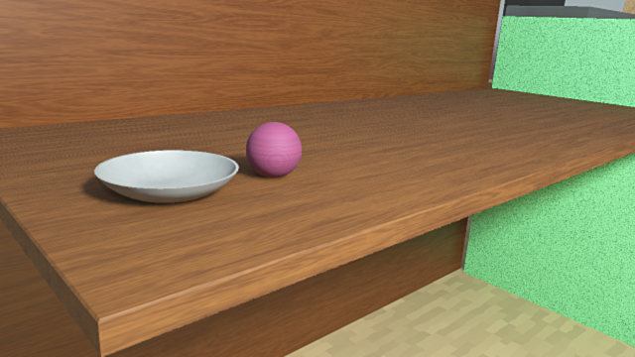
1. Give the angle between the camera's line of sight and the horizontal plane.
17 degrees
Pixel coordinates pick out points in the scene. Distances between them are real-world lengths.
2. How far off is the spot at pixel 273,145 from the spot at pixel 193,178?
11 cm
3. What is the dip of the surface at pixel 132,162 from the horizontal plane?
50 degrees
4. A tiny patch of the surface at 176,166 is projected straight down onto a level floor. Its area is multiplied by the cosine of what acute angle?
38 degrees
